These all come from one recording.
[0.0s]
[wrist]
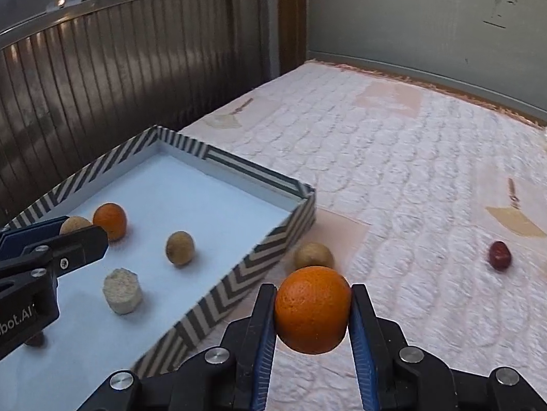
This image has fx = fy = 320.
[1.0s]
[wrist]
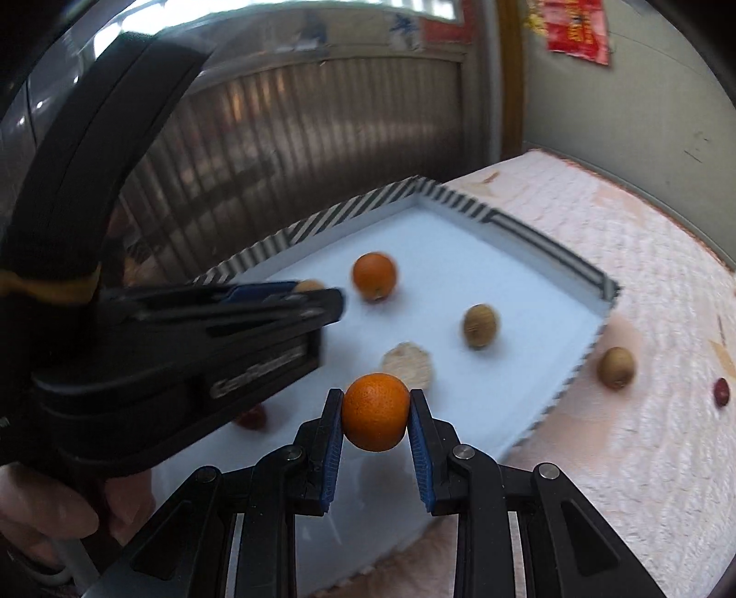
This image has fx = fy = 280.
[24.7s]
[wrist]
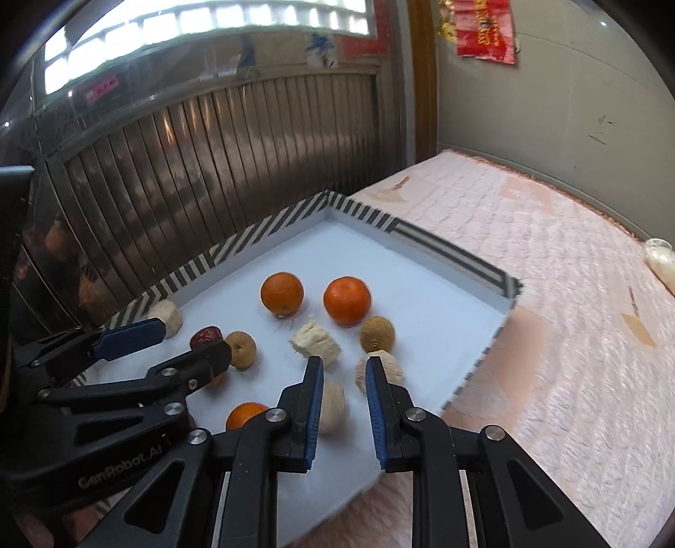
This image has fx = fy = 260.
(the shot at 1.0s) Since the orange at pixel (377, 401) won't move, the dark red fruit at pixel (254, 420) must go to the right in the image to meet it.
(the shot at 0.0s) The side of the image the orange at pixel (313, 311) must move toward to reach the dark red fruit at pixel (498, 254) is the right.
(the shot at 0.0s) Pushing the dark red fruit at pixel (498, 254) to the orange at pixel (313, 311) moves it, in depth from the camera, closer
